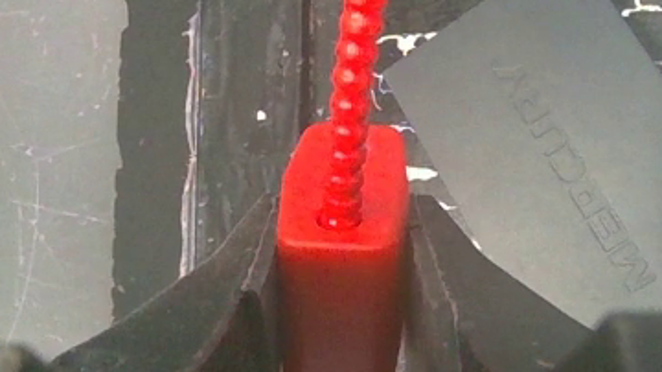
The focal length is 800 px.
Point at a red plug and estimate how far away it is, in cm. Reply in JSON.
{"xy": [339, 266], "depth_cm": 11.2}
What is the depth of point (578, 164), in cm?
32.0
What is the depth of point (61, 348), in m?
0.456
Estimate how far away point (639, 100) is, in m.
0.313
